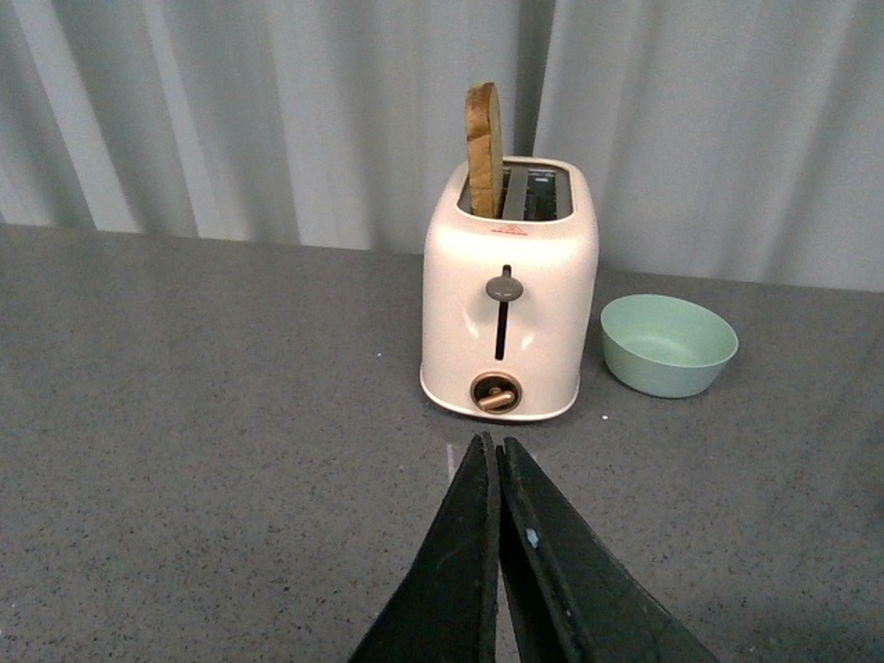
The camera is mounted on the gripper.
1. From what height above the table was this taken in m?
around 0.301 m
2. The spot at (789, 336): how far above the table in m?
around 0.000 m
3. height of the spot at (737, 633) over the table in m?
around 0.000 m
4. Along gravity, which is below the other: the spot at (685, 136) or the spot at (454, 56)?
the spot at (685, 136)
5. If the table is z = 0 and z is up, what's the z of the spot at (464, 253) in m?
around 0.150 m
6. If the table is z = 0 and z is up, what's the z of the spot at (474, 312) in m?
around 0.110 m
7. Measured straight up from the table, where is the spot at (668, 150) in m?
around 0.152 m
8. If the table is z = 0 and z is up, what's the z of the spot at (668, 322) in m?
around 0.024 m
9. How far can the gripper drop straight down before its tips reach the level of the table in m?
around 0.228 m
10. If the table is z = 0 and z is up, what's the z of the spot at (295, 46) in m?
around 0.246 m
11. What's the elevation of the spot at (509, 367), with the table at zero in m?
around 0.068 m
